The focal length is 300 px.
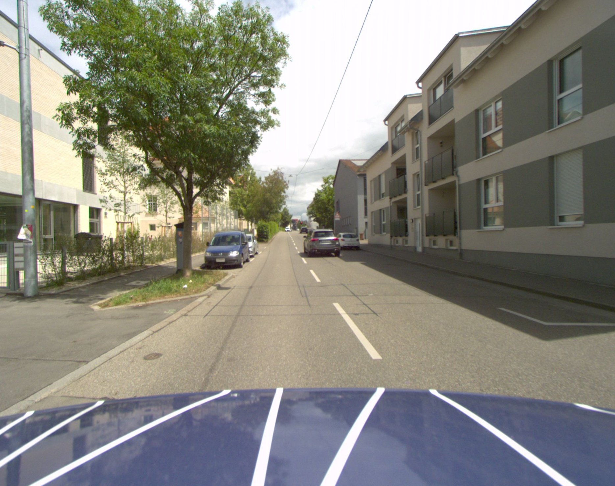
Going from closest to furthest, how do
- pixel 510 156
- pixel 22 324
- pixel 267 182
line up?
1. pixel 22 324
2. pixel 510 156
3. pixel 267 182

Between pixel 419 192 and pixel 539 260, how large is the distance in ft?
31.8

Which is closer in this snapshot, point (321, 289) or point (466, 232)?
point (321, 289)

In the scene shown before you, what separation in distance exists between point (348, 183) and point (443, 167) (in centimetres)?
3268

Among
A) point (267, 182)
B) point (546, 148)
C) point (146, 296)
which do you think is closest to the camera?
point (146, 296)

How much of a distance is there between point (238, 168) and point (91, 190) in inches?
572

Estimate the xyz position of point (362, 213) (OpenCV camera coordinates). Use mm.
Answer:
(7242, -4031, 41558)

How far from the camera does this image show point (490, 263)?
495 inches

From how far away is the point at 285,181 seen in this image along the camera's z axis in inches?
1707

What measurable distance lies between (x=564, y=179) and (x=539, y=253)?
2.31 meters

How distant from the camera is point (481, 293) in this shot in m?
8.72

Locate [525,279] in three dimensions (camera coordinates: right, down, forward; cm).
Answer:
(676, 114, 1014)

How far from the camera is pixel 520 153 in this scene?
10.8 metres

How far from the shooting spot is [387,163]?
78.5 feet

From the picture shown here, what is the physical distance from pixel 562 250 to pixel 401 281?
14.7 ft

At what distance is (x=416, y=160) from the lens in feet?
63.2

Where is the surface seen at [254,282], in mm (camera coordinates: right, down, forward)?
(-1934, 1388, 10493)

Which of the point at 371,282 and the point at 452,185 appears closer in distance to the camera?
the point at 371,282

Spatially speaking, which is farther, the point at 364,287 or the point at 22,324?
the point at 364,287

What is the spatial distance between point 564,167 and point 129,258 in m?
15.0

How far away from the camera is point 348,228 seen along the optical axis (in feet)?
159

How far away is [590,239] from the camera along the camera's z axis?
339 inches

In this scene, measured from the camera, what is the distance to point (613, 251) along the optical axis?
805cm
